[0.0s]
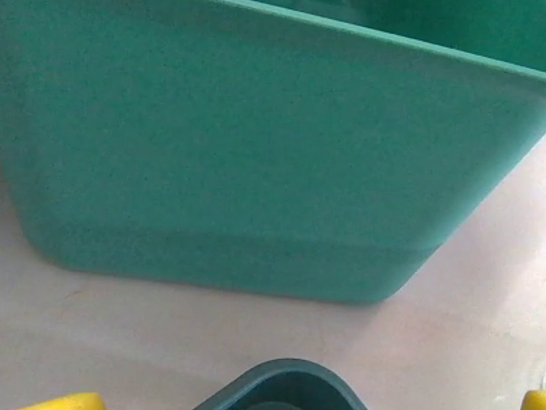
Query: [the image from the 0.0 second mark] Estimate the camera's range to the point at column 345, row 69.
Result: 110 millimetres
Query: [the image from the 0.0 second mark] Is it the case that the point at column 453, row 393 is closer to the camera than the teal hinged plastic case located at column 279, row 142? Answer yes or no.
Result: No
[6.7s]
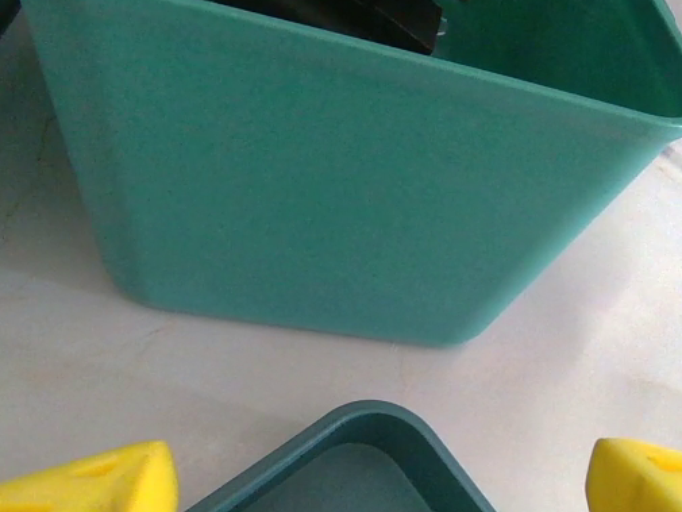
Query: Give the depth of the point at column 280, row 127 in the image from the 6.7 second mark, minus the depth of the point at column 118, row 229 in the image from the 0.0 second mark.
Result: -49 millimetres
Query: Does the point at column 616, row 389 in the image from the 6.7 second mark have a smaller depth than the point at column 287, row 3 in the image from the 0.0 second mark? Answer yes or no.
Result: Yes
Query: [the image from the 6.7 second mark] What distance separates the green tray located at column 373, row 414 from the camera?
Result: 157 millimetres
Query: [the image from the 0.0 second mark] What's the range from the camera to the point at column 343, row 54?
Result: 107 millimetres
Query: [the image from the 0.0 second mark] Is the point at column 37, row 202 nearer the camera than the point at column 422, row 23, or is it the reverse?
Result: The point at column 37, row 202
